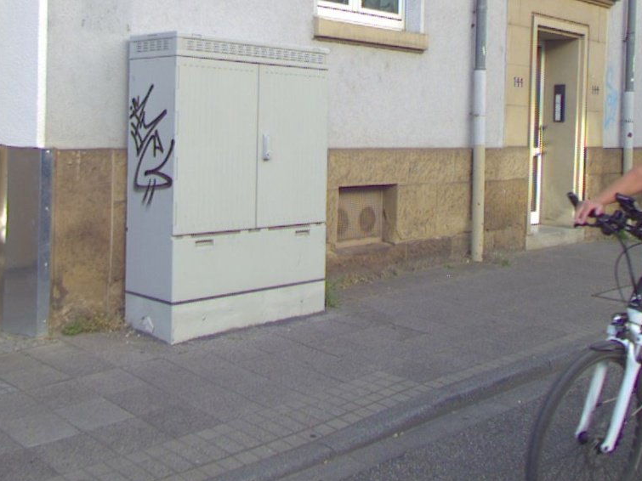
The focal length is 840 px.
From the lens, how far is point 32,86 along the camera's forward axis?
493 cm

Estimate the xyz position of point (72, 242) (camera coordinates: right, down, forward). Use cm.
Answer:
(-154, 2, 516)

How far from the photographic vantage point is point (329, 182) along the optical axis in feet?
22.6

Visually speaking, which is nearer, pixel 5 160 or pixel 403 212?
pixel 5 160

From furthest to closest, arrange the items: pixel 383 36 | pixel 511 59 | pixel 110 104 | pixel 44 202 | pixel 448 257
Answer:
pixel 511 59, pixel 448 257, pixel 383 36, pixel 110 104, pixel 44 202

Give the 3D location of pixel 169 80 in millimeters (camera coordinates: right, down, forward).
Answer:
(-925, -939, 5050)

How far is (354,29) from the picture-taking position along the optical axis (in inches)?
270

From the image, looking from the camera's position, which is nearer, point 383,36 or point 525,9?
point 383,36

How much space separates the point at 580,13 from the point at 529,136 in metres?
1.77

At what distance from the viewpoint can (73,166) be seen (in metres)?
5.08

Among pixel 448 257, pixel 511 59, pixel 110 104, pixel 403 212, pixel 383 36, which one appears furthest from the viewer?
pixel 511 59

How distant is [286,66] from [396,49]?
2.07 metres

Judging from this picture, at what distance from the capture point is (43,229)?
16.3 ft

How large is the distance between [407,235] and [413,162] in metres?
0.64

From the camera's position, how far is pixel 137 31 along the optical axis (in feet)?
17.3

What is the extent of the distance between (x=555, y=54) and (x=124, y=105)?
6586 mm

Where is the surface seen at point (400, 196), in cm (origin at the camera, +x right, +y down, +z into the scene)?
(70, -38, 765)

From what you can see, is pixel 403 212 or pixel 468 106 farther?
pixel 468 106

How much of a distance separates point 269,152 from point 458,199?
3226mm

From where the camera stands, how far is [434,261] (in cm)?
810

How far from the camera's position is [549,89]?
10.4 meters

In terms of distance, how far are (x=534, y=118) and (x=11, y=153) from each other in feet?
19.8

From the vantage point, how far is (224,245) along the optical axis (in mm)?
5368
